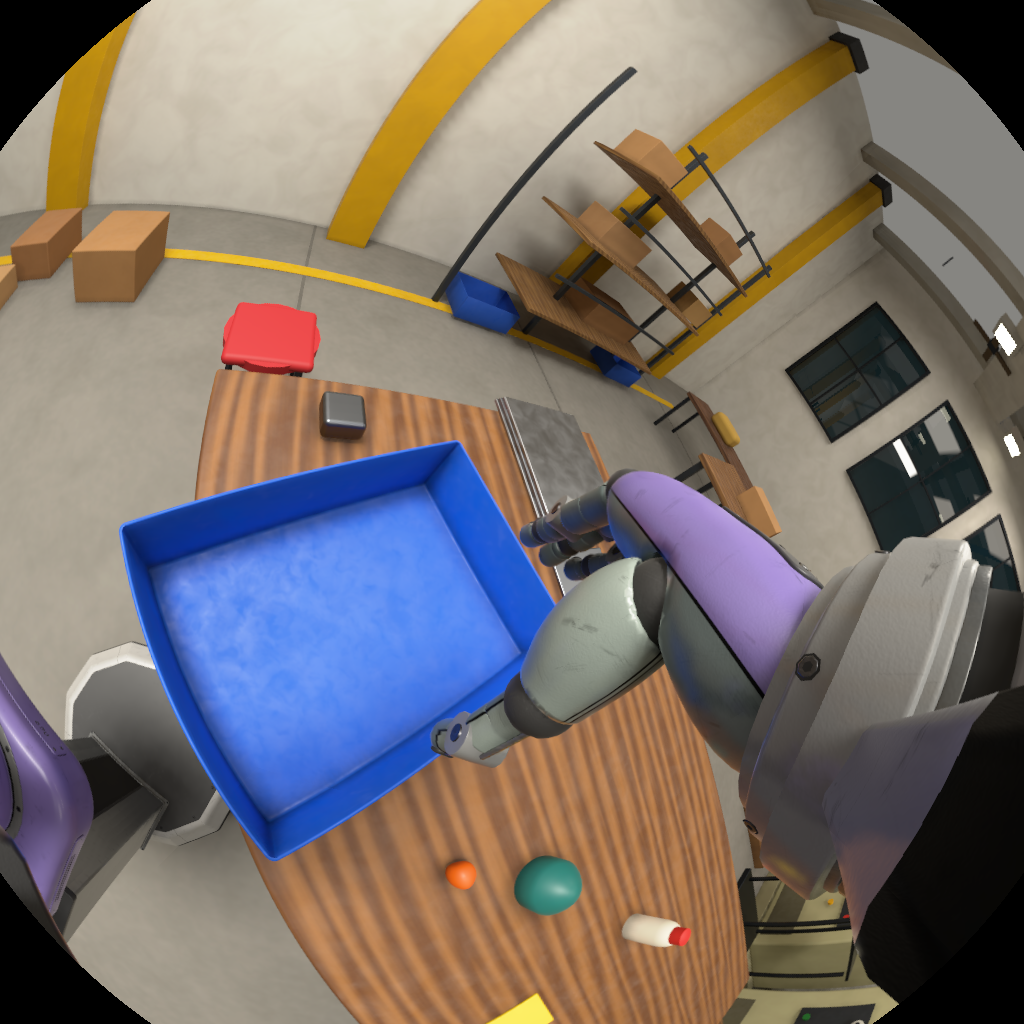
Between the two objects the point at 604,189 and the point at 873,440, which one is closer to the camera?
the point at 604,189

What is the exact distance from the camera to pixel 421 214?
261.1 cm

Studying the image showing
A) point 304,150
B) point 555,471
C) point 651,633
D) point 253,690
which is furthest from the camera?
point 304,150

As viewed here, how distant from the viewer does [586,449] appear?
3.775ft

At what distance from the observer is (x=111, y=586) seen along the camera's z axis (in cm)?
75.8

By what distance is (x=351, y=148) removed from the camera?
179.1 cm

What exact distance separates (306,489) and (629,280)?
4.854m

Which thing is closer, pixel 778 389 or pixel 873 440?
pixel 873 440

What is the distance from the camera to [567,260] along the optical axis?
3479 mm

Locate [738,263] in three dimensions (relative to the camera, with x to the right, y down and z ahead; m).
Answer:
(3.205, -3.516, 3.850)

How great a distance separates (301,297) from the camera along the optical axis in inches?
74.06

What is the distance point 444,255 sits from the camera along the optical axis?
3113mm

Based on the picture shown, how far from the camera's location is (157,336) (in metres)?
1.167

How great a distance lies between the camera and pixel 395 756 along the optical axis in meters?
0.429

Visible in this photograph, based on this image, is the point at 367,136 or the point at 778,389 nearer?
the point at 367,136

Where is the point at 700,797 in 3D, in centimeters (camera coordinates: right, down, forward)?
(55.5, 84.0, 78.9)

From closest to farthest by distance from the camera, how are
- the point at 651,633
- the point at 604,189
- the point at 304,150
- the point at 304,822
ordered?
the point at 651,633 < the point at 304,822 < the point at 304,150 < the point at 604,189

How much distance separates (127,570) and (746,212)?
5.786 meters

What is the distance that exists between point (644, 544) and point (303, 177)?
12.041ft

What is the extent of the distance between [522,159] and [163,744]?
166.99 inches

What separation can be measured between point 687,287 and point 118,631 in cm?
487.6

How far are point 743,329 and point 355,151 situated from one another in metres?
6.398

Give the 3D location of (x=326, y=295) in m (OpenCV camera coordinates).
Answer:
(-1.243, -1.451, 2.031)
